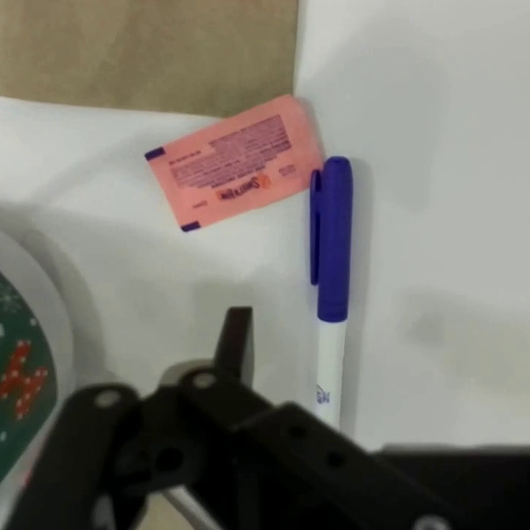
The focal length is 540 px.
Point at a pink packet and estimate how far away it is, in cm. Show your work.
Location: (244, 163)
Edges: (165, 195), (314, 134)
Apparent size = sqrt((314 - 165)^2 + (195 - 134)^2) = 161 px
Physical size: about 6.1 cm
Distance from the camera = focal length * physical size / apparent size = 540 * 6.1 / 161 = 20.5 cm
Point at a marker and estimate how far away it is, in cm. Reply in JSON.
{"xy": [332, 181], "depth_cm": 19.7}
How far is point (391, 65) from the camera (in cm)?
19.3
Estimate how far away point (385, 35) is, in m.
0.190
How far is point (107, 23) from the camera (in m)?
0.188
